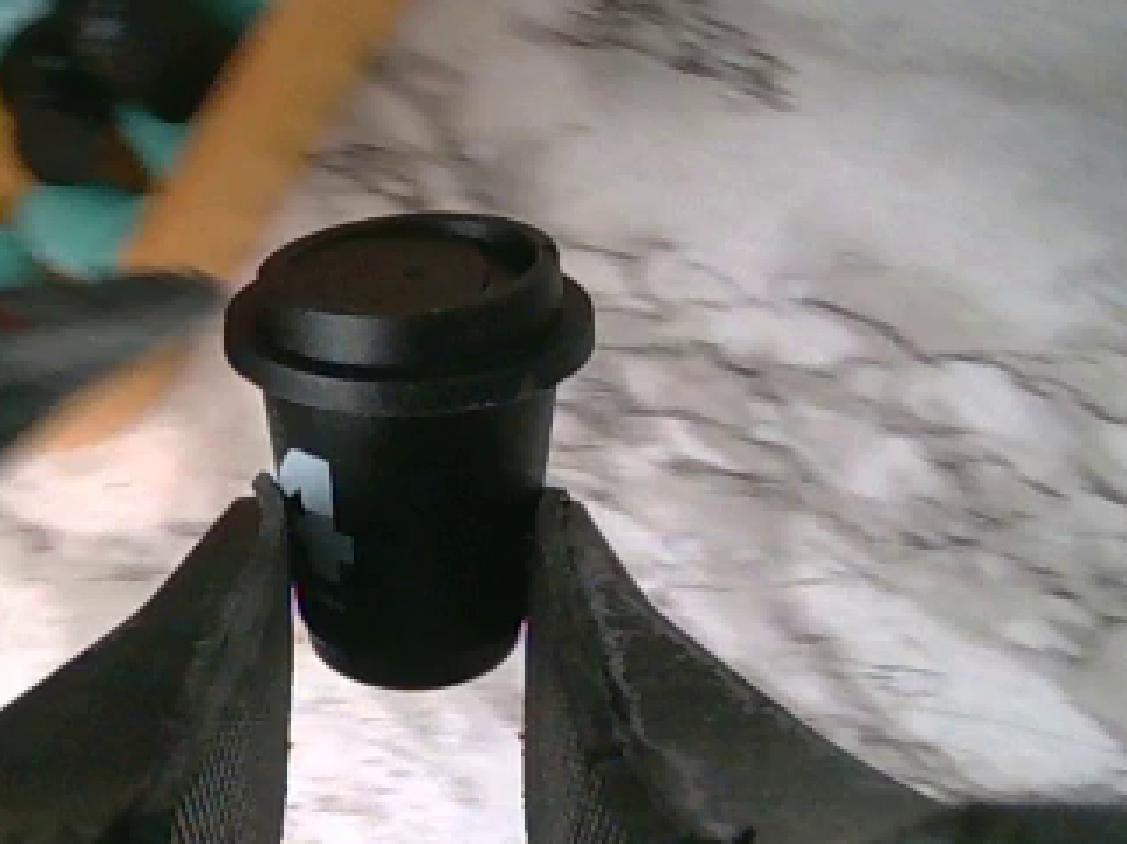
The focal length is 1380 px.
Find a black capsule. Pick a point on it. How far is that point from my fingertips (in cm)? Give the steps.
Where the fingertips would meet: pixel (379, 539), depth ≈ 14.9 cm
Black capsule: pixel (407, 443), depth ≈ 12.7 cm
Forward = object depth - fingertip depth = 12.7 - 14.9 = -2.2 cm
Right of the fingertips ≈ 0.3 cm
Down from the fingertips ≈ -1.1 cm
Straight-line distance = sqrt(forward^2 + right^2 + down^2) = sqrt((-2.2)^2 + 0.3^2 + (-1.1)^2) = 2.5 cm
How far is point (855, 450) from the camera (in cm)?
31.3
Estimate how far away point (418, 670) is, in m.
0.143
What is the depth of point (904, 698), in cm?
30.2
